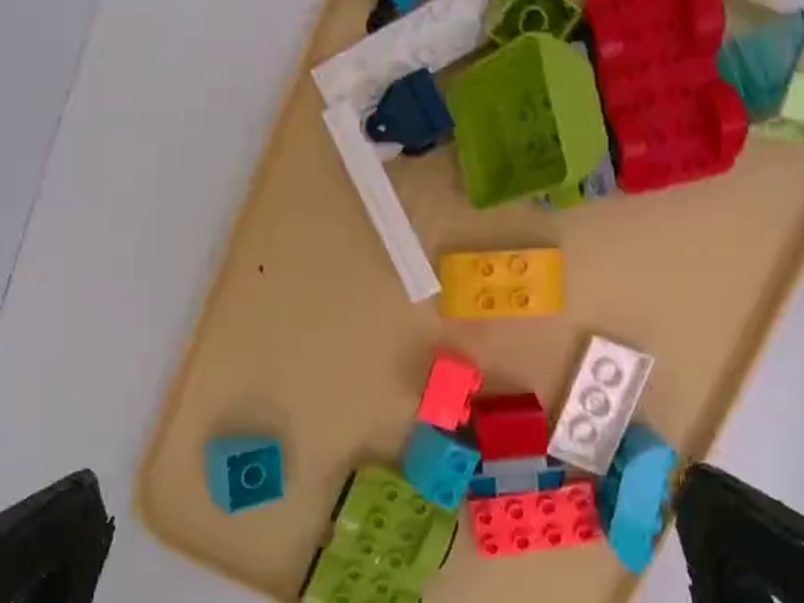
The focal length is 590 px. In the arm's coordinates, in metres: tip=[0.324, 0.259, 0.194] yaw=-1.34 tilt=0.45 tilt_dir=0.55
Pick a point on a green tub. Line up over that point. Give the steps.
Green tub: at (528, 123)
Going straight down, the gripper lands at: (454, 338)
Offset right in the picture ≈ 0.034 m
Offset up in the picture ≈ 0.099 m
Picture right, in the arm's axes = (cos(yaw), sin(yaw)) = (cos(-1.34), sin(-1.34)) = (0.229, -0.973)
Picture up, in the arm's axes = (-sin(yaw), cos(yaw)) = (0.973, 0.229)
Move = offset right * picture right + offset up * picture up = 0.034 * (0.229, -0.973) + 0.099 * (0.973, 0.229) = (0.104, -0.010) m
Target = tip + move = (0.324, 0.259) + (0.104, -0.010) = (0.428, 0.249) m
Distance to move = sqrt(0.104^2 + (-0.010)^2) = 0.104 m
Lined up already (within 0.02 m)? 0.104 >= 0.02, so no
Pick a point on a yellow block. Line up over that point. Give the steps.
Yellow block: at (499, 283)
Going straight down, the gripper lands at: (454, 338)
Offset right in the picture ≈ 0.022 m
Offset up in the picture ≈ 0.030 m
Picture right, in the arm's axes = (cos(yaw), sin(yaw)) = (cos(-1.34), sin(-1.34)) = (0.229, -0.973)
Picture up, in the arm's axes = (-sin(yaw), cos(yaw)) = (0.973, 0.229)
Move = offset right * picture right + offset up * picture up = 0.022 * (0.229, -0.973) + 0.030 * (0.973, 0.229) = (0.034, -0.015) m
Target = tip + move = (0.324, 0.259) + (0.034, -0.015) = (0.358, 0.244) m
Distance to move = sqrt(0.034^2 + (-0.015)^2) = 0.037 m
Lined up already (within 0.02 m)? 0.037 >= 0.02, so no
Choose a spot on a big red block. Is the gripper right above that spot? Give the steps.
Big red block: at (664, 77)
Going straight down, the gripper lands at: (454, 338)
Offset right in the picture ≈ 0.095 m
Offset up in the picture ≈ 0.121 m
Picture right, in the arm's axes = (cos(yaw), sin(yaw)) = (cos(-1.34), sin(-1.34)) = (0.229, -0.973)
Picture up, in the arm's axes = (-sin(yaw), cos(yaw)) = (0.973, 0.229)
Move = offset right * picture right + offset up * picture up = 0.095 * (0.229, -0.973) + 0.121 * (0.973, 0.229) = (0.139, -0.065) m
Target = tip + move = (0.324, 0.259) + (0.139, -0.065) = (0.463, 0.194) m
Distance to move = sqrt(0.139^2 + (-0.065)^2) = 0.153 m
Lined up (within 0.02 m)? 0.153 >= 0.02, so no
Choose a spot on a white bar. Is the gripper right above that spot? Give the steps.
White bar: at (381, 204)
Going straight down, the gripper lands at: (454, 338)
Offset right in the picture ≈ -0.031 m
Offset up in the picture ≈ 0.066 m
Picture right, in the arm's axes = (cos(yaw), sin(yaw)) = (cos(-1.34), sin(-1.34)) = (0.229, -0.973)
Picture up, in the arm's axes = (-sin(yaw), cos(yaw)) = (0.973, 0.229)
Move = offset right * picture right + offset up * picture up = -0.031 * (0.229, -0.973) + 0.066 * (0.973, 0.229) = (0.057, 0.045) m
Target = tip + move = (0.324, 0.259) + (0.057, 0.045) = (0.381, 0.304) m
Distance to move = sqrt(0.057^2 + 0.045^2) = 0.073 m
Lined up (within 0.02 m)? 0.073 >= 0.02, so no
